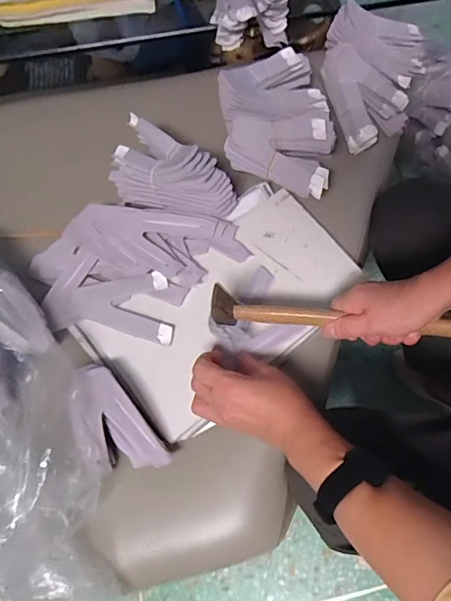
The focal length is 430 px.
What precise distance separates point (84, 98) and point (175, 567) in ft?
1.971

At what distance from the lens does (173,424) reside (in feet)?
1.566

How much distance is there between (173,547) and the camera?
46.0 centimetres

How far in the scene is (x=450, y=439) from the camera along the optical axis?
38.4 centimetres

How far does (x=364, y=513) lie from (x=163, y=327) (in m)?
0.291

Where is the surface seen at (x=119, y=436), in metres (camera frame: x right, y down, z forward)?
(-0.101, 0.141, 0.469)

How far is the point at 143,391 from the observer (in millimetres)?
494

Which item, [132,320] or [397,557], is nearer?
[397,557]

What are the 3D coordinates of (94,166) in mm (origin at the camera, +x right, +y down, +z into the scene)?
(-168, -181, 653)

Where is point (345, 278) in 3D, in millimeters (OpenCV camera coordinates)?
(144, -24, 487)

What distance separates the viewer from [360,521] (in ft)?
0.967

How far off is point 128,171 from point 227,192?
11.0 centimetres

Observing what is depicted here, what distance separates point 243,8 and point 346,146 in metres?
0.195

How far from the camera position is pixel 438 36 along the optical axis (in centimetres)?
107.2

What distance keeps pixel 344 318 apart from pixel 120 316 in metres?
0.255

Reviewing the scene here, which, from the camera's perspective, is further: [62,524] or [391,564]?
[62,524]

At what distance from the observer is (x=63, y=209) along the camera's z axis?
0.654m

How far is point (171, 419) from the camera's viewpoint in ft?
1.572

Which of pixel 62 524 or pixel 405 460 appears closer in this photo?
pixel 405 460

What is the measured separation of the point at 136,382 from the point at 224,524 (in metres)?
0.180

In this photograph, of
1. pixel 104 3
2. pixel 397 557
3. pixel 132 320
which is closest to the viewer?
pixel 397 557

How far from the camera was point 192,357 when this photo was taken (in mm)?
495

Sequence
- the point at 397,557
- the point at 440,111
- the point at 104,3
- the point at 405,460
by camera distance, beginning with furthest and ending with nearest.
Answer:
1. the point at 440,111
2. the point at 104,3
3. the point at 405,460
4. the point at 397,557
